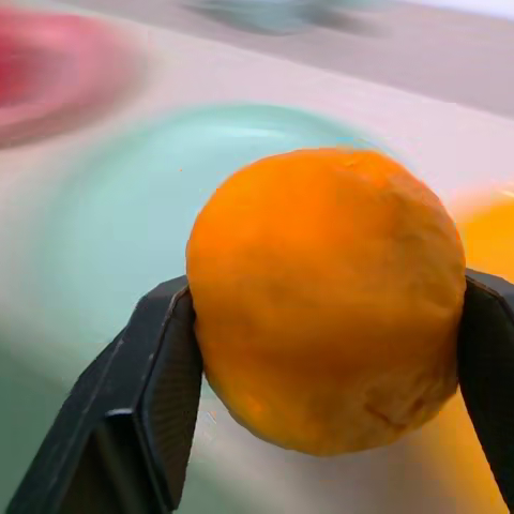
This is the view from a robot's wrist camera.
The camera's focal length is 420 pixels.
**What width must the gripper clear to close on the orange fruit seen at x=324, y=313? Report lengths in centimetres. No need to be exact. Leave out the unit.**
5

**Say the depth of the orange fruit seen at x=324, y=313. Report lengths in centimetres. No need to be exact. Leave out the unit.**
7

